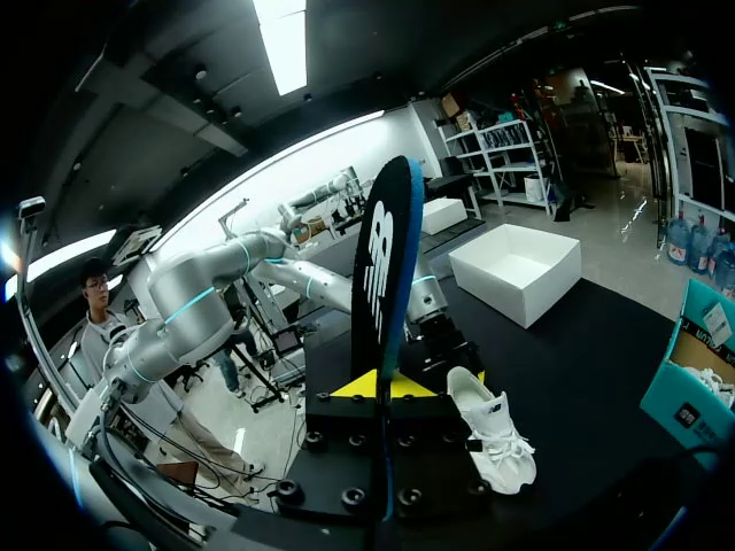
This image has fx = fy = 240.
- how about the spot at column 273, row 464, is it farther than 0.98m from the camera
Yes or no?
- Yes
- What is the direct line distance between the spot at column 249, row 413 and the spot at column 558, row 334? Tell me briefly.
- Somewhere around 2.48m.
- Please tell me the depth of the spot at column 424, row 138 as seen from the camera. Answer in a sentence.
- It's 4.37m away.
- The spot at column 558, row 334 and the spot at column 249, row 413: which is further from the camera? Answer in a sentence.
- That would be the spot at column 249, row 413.
